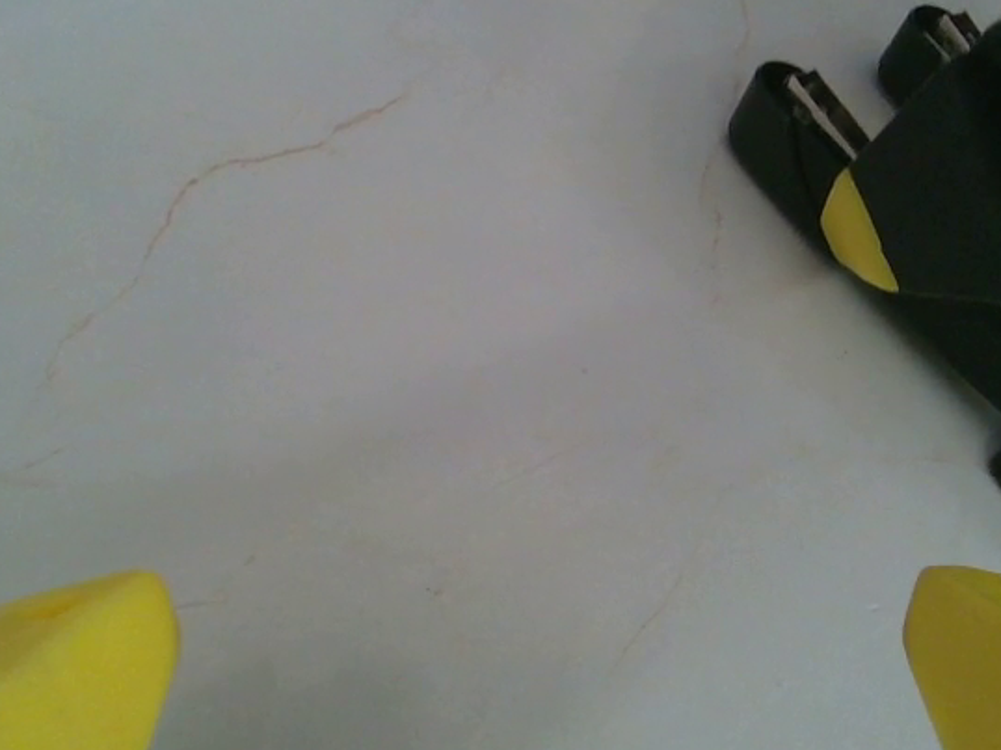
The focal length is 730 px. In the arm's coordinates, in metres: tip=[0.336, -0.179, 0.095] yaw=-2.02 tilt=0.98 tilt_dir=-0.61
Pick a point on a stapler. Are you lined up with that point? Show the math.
Stapler: at (975, 213)
Where the gripper would land if lowered vertically: (459, 662)
Offset right in the image ≈ 0.108 m
Offset up in the image ≈ 0.090 m
Image right, in the arm's axes = (cos(yaw), sin(yaw)) = (cos(-2.02), sin(-2.02)) = (-0.434, -0.901)
Image up, in the arm's axes = (-sin(yaw), cos(yaw)) = (0.901, -0.434)
Move = offset right × image right + offset up × image up = 0.108 × (-0.434, -0.901) + 0.090 × (0.901, -0.434) = (0.034, -0.136) m
Target = tip + move = (0.336, -0.179) + (0.034, -0.136) = (0.370, -0.315) m
Length of the move = √(0.034² + (-0.136)²) = 0.140 m
Lined up (within 0.02 m)? 0.140 ≥ 0.02, so no
